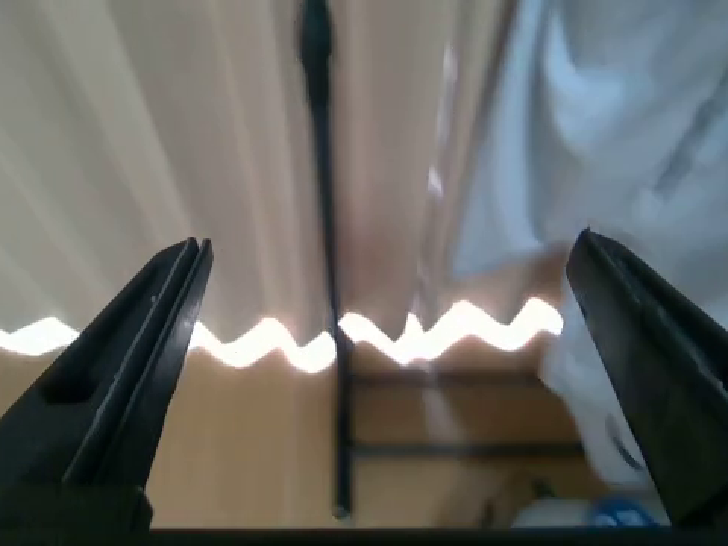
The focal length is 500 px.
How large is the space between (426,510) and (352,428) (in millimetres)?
215

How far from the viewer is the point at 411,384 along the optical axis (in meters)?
1.098

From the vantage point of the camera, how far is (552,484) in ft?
3.219

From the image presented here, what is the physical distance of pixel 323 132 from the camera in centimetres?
49.0

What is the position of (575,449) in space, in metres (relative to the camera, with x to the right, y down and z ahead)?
(0.430, 0.360, 1.018)

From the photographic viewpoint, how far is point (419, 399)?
42.53 inches

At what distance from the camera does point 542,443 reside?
102.6cm

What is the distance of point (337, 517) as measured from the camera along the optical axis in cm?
94.5

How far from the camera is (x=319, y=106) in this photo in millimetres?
466

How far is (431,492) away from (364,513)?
13.7 cm

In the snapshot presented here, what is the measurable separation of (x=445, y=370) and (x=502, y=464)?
22.5 centimetres

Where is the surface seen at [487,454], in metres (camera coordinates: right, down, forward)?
(0.250, 0.369, 1.015)

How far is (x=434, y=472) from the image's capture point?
0.995 meters

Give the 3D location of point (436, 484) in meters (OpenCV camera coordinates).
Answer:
(0.140, 0.418, 0.982)

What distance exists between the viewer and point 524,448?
40.18 inches
